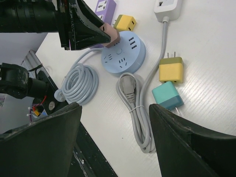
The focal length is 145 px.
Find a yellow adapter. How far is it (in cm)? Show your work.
Pixel: (171, 70)
Edges: (159, 67), (183, 67)
Size in pixels = 183 − 159 = 24 px
True size ≈ 4.2 cm
Depth = focal length × true size ÷ size in pixels = 145 × 4.2 ÷ 24 = 25.4 cm
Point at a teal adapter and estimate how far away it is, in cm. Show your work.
Pixel: (166, 95)
Edges: (161, 85), (173, 109)
Size in pixels = √((173 − 161)² + (109 − 85)²) = 27 px
True size ≈ 4.8 cm
Depth = focal length × true size ÷ size in pixels = 145 × 4.8 ÷ 27 = 25.8 cm
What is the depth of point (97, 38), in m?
0.294
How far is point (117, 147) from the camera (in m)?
0.308
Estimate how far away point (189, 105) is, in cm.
25.4
